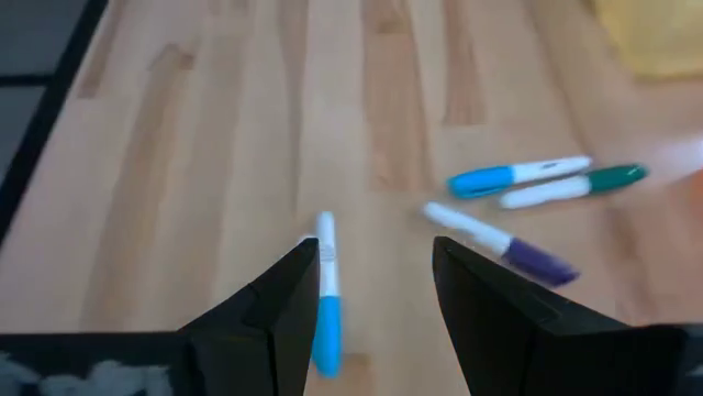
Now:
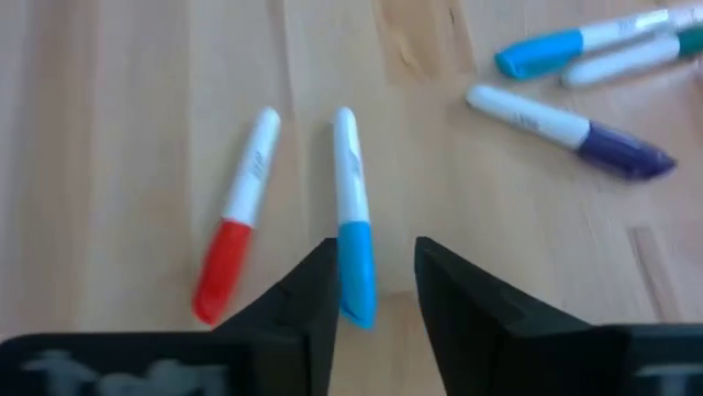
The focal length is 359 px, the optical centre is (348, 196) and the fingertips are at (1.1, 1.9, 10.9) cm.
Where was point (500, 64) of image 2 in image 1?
[451, 186]
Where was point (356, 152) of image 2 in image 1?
[332, 244]
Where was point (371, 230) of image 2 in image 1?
[341, 303]
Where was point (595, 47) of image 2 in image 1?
[524, 180]
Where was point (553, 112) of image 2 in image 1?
[485, 227]
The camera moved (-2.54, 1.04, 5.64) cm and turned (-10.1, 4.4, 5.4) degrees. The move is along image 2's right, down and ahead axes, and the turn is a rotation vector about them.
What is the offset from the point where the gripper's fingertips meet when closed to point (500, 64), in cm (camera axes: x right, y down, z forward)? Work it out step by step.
Match in image 1: (451, 186)
Lens distortion: small
Corrected for the turn = (451, 186) rotated by (10.1, -4.4, -5.4) degrees = (419, 114)
Parallax in x = 419 - 500 = -81 px
Pixels from centre = 419 - 348 = 71 px
Depth = (focal length * move right - pixels from centre * move ahead) / parallax = (359 * (-2.54) - 71 * 5.64) / (-81) = (-911.86 - 400.44) / (-81) = -1312.3 / (-81) = 16.2 cm
Right of the camera = (x - centre x) * depth / focal length = (500 - 348) * 16.2 / 359 = 6.9 cm
Down from the camera = (y - centre y) * depth / focal length = (64 - 196) * 16.2 / 359 = -6.0 cm
Offset = (right, down, depth) - fingertips = (6.9, -6.0, 16.2) - (1.1, 1.9, 10.9) = (5.8, -7.9, 5.3) cm
Between the fingers? no
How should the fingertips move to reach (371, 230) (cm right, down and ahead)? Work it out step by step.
Match in image 1: (341, 303)
Lens distortion: small
Corrected for the turn = (341, 303) rotated by (10.1, -4.4, -5.4) degrees = (321, 239)
Parallax in x = 321 - 371 = -50 px
Pixels from centre = 321 - 348 = -27 px
Depth = (focal length * move right - pixels from centre * move ahead) / parallax = (359 * (-2.54) - (-27) * 5.64) / (-50) = (-911.86 - (-152.28)) / (-50) = -759.58 / (-50) = 15.2 cm
Right of the camera = (x - centre x) * depth / focal length = (371 - 348) * 15.2 / 359 = 1.0 cm
Down from the camera = (y - centre y) * depth / focal length = (230 - 196) * 15.2 / 359 = 1.4 cm
Offset = (right, down, depth) - fingertips = (1.0, 1.4, 15.2) - (1.1, 1.9, 10.9) = (-0.1, -0.5, 4.3) cm
Between the fingers? no
